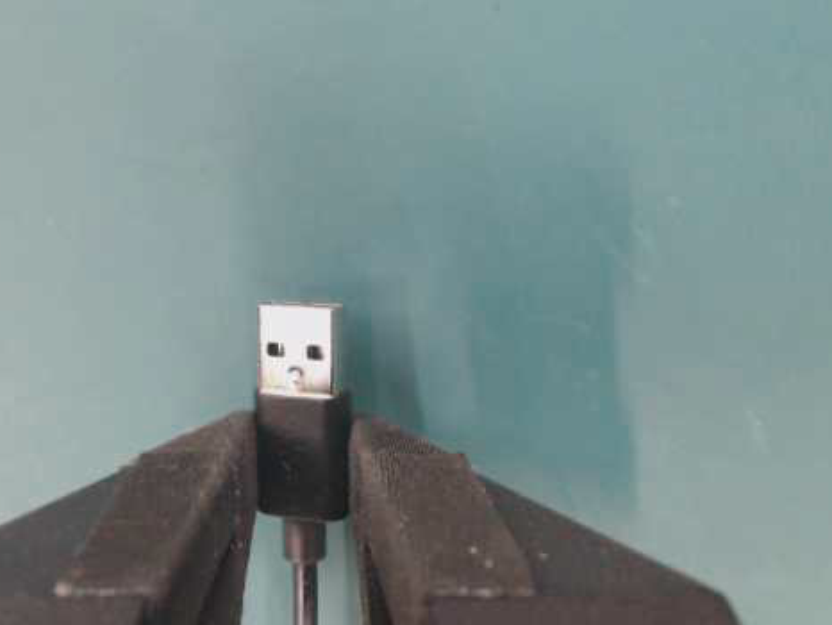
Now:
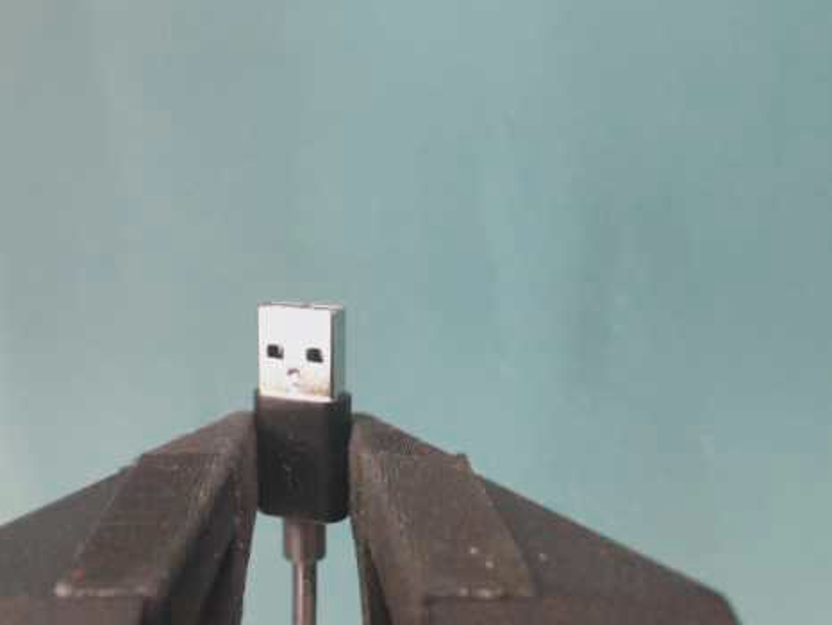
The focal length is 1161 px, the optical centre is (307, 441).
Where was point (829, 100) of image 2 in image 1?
out of view
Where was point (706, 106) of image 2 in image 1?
out of view
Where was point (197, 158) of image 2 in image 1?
[55, 44]
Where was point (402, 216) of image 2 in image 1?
[348, 127]
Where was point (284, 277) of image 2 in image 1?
[184, 216]
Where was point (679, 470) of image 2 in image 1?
[736, 482]
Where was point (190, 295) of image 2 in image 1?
[54, 242]
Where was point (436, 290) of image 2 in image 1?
[398, 232]
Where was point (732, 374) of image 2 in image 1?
[817, 350]
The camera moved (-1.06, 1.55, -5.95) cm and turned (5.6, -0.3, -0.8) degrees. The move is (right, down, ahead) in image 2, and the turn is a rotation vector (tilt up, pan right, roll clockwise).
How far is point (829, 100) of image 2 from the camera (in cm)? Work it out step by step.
Same point in image 1: out of view, so can't triangulate
Depth by eye ≈ 19.3 cm
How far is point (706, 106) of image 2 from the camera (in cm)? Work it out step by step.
Same point in image 1: out of view, so can't triangulate
Depth by eye ≈ 19.6 cm
